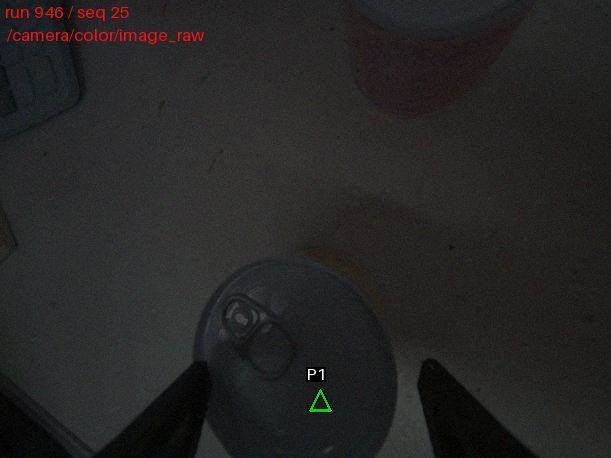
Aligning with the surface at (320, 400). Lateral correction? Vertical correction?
0.3cm right and 0.2cm down, then it's aligned.

